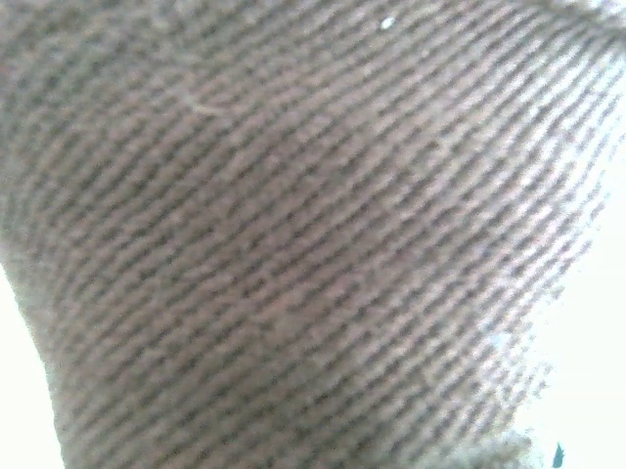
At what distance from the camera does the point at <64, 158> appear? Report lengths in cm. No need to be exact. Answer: 6 cm.
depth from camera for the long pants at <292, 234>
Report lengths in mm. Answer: 57 mm.
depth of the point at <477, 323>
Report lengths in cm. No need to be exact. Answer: 6 cm.
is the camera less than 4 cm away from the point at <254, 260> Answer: No.
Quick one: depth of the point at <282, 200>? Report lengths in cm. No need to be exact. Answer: 6 cm.
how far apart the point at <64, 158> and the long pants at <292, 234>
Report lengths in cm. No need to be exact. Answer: 4 cm.
